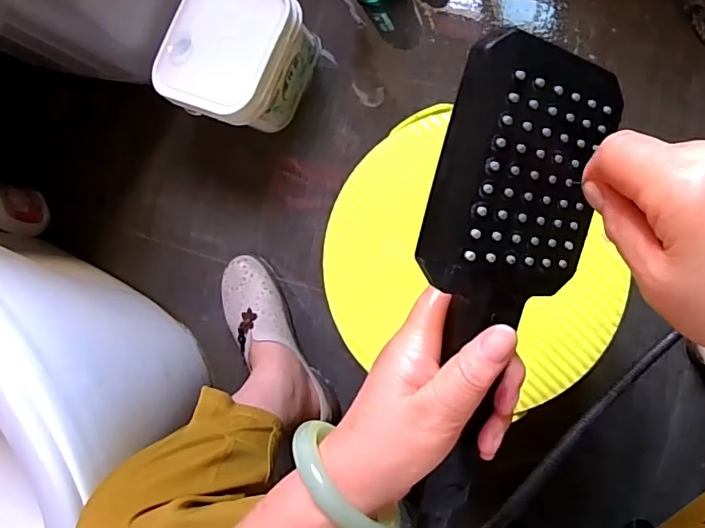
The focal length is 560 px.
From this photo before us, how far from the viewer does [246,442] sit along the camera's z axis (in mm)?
491

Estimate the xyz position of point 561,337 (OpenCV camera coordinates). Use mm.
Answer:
(166, 61, 425)

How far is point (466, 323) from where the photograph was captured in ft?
0.850

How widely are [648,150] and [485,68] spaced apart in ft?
0.244

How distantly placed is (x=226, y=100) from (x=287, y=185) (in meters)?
0.167

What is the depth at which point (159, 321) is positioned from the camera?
29.61 inches

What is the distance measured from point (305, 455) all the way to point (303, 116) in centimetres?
57.8

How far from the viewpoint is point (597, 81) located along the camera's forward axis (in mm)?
233

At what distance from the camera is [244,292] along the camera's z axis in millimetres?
742

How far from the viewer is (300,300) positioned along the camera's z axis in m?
0.772

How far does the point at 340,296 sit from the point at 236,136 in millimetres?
401

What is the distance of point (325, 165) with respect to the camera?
758 mm

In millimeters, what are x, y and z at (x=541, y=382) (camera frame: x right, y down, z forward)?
(149, 98, 429)

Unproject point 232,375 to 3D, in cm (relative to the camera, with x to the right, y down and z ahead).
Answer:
(-18.1, 16.0, 79.7)

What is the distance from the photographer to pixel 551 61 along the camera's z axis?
8.61 inches

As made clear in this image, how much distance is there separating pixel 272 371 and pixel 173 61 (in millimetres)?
400

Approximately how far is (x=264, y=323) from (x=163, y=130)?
34.3 cm

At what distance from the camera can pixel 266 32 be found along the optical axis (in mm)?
623
